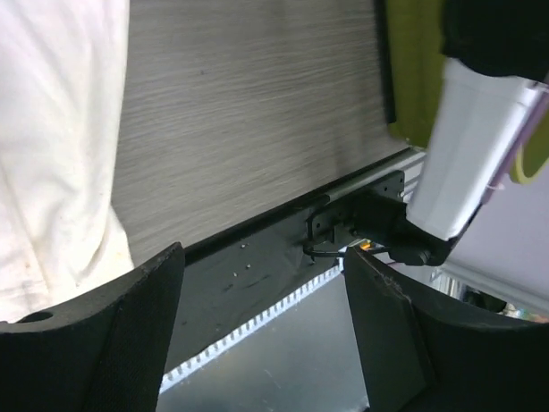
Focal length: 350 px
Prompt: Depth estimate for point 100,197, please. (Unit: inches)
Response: 10.2 in

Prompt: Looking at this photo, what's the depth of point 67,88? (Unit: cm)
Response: 22.8 cm

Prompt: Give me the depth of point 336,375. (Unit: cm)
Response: 59.6 cm

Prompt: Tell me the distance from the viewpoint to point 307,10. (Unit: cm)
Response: 33.3 cm

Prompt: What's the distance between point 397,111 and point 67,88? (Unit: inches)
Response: 14.9 in

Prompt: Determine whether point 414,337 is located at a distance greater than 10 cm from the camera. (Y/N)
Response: N

